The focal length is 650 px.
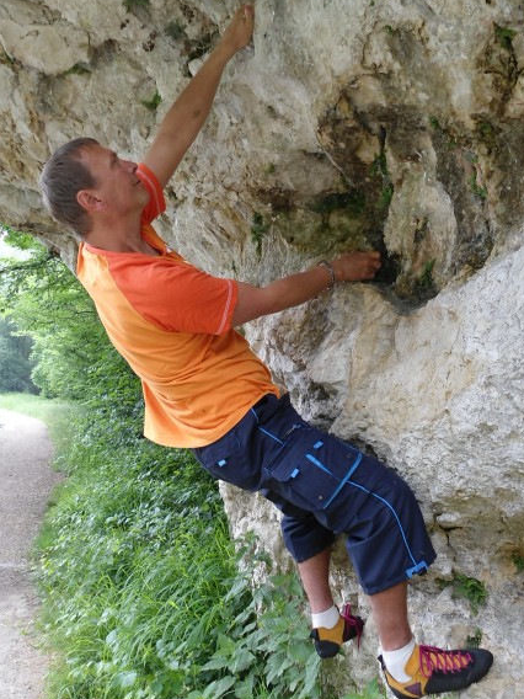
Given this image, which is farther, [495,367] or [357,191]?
[357,191]

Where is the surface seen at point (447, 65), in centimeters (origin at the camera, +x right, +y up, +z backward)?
(66, 100, -228)

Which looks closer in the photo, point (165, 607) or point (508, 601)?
point (508, 601)

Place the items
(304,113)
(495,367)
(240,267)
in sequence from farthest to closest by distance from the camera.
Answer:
(240,267)
(304,113)
(495,367)

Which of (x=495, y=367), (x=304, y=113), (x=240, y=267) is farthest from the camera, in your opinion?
(x=240, y=267)

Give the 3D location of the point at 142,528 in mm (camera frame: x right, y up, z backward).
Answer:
(-1104, -1653, -6012)

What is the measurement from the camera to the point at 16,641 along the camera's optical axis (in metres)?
5.35

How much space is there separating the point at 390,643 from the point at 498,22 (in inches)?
86.9

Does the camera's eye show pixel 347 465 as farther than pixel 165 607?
No

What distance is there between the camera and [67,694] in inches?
168

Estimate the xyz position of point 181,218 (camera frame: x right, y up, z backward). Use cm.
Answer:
(-50, 82, -409)

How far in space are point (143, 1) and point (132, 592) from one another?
3783mm

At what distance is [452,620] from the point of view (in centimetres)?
253

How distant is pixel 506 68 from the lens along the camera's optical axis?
2208 millimetres

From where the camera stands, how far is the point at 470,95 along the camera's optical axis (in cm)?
229

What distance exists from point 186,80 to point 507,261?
1830 millimetres

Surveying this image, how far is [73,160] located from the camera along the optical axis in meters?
2.62

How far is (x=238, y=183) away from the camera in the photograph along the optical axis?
135 inches

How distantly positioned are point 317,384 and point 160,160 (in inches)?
50.4

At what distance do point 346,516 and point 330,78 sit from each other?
68.2 inches

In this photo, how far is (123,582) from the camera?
5360mm

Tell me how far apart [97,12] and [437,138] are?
1728 mm

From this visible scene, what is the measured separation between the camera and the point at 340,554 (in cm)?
308
